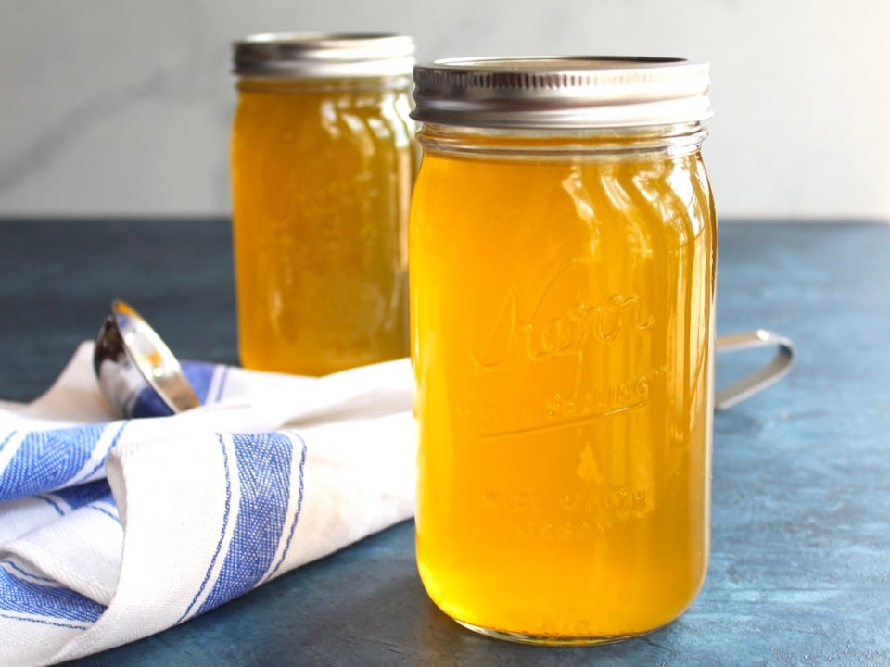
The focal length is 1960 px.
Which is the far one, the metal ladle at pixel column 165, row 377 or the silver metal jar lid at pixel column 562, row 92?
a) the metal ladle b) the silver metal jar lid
a) the metal ladle
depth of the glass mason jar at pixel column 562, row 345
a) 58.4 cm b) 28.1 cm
a) 58.4 cm
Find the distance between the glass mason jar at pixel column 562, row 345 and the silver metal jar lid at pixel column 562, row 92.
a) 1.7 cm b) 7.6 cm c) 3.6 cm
b) 7.6 cm
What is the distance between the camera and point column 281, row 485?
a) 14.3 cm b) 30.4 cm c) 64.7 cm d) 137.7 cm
c) 64.7 cm
